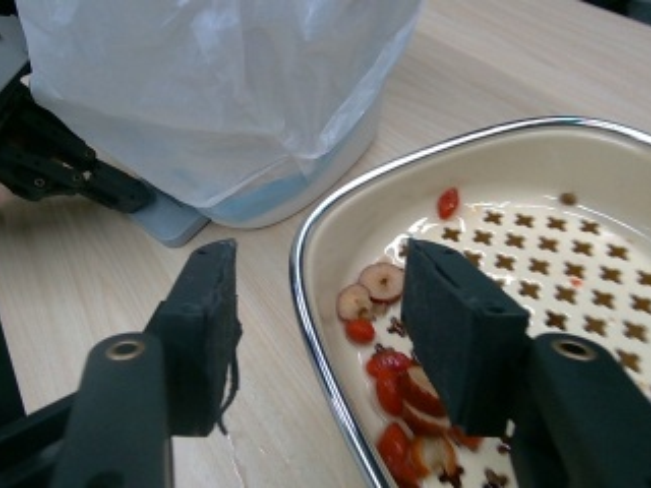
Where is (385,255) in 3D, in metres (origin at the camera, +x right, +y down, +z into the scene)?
(0.021, 0.004, 0.165)

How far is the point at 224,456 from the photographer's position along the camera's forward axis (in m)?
0.22

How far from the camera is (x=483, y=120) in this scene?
371 millimetres

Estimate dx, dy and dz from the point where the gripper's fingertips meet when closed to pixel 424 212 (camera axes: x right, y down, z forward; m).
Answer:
(0.040, -0.021, 0.062)

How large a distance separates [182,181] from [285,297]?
0.309ft

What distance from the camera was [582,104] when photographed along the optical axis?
1.249 ft

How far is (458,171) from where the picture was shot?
173 millimetres

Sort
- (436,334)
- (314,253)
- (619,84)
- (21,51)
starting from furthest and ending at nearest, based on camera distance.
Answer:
(619,84) > (21,51) > (314,253) > (436,334)

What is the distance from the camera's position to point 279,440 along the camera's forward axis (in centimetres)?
22.4

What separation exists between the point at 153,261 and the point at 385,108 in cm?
23.1

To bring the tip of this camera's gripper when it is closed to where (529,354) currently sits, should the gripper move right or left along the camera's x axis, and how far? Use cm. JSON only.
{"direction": "right", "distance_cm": 3.4}

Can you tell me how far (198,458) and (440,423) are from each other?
0.15m

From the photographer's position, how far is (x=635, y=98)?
0.38m

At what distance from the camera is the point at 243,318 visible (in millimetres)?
266

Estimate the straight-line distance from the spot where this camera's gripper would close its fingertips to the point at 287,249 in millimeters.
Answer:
186

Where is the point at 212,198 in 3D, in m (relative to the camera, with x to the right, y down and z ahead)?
(-0.067, -0.027, 0.257)

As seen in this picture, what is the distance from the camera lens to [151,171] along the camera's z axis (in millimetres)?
239

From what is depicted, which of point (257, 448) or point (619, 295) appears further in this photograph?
point (257, 448)

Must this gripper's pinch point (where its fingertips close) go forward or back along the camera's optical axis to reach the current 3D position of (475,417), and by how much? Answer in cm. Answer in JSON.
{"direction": "back", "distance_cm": 3.4}

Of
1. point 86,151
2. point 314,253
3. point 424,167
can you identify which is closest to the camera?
point 314,253

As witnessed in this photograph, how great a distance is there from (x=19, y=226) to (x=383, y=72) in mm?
284

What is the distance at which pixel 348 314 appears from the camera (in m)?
0.15

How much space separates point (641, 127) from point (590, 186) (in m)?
0.24

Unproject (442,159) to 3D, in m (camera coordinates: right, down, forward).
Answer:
(0.042, -0.031, 0.167)

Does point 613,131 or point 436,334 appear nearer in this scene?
point 436,334

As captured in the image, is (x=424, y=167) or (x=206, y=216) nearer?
(x=424, y=167)

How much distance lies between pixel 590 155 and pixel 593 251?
0.04 metres
